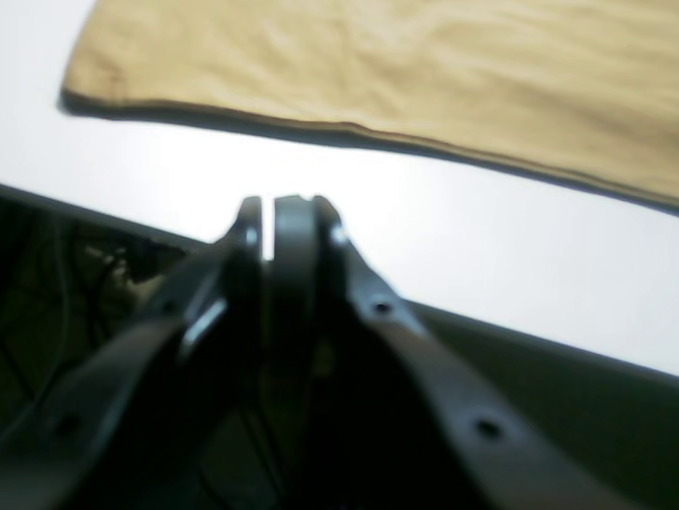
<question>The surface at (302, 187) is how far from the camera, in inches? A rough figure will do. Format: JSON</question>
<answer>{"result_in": 7}</answer>
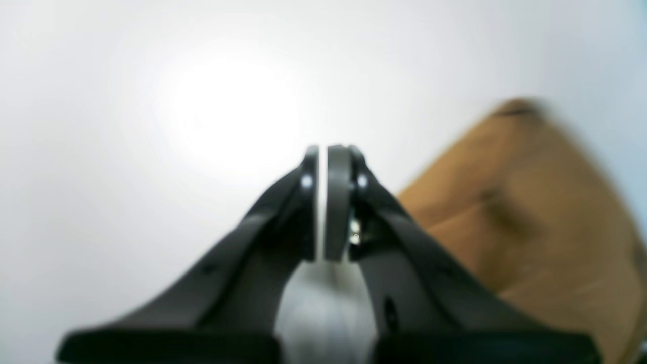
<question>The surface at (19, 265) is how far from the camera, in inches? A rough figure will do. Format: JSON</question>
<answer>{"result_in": 5}</answer>
